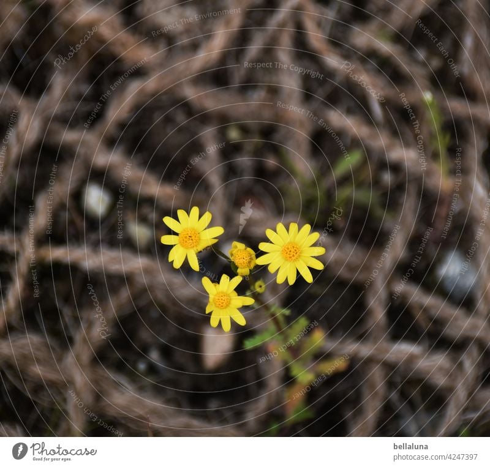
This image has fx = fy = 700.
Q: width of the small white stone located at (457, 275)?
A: Approximately 16 millimetres.
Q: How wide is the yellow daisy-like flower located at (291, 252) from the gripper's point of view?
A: Approximately 25 millimetres.
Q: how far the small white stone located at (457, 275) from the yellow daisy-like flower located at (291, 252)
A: Approximately 77 millimetres.
